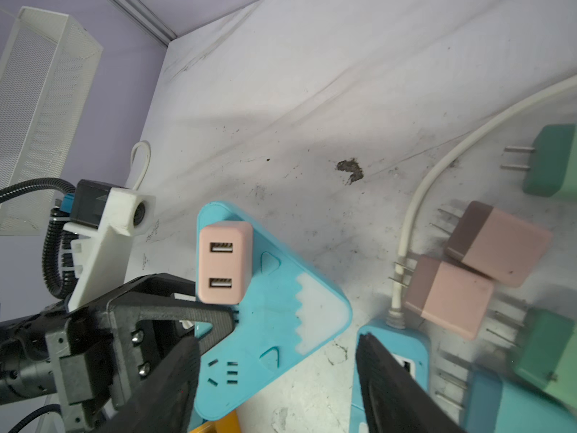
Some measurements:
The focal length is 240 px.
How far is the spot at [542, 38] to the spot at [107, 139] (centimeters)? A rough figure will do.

71cm

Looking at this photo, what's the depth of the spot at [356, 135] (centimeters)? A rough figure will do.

27cm

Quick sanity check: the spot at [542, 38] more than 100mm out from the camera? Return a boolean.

true

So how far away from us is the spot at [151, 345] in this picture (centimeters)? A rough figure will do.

17cm

